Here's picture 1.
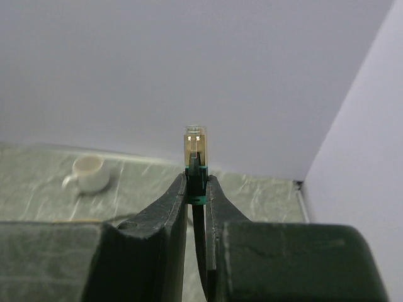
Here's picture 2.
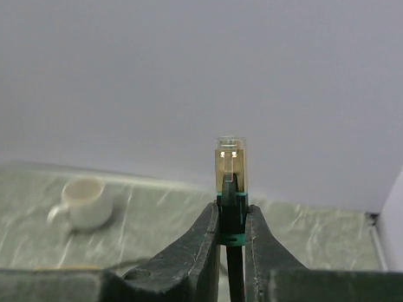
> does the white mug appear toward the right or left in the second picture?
left
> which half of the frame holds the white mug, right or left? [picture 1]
left
